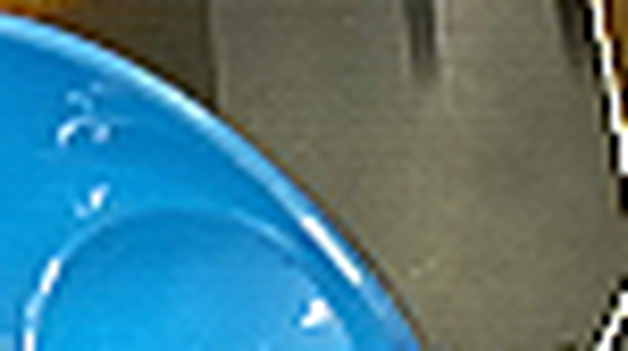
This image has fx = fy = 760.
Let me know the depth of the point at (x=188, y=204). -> About 0.171 m.
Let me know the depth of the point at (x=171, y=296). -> About 0.182 m.
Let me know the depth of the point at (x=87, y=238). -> About 0.190 m.
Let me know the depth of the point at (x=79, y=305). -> About 0.193 m.
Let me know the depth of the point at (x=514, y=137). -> About 0.444 m.
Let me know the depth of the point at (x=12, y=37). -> About 0.122 m.
